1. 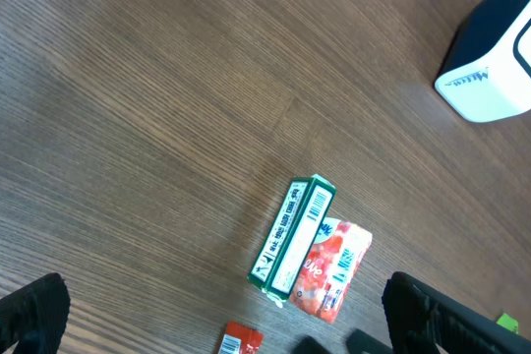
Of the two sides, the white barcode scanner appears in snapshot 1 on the right.
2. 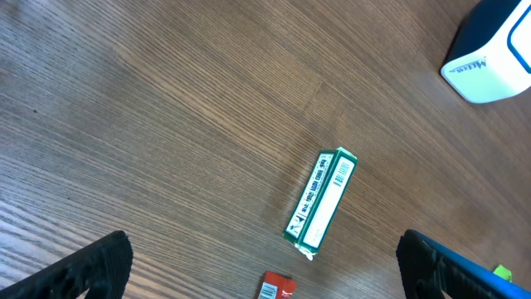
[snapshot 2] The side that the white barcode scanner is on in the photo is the right.
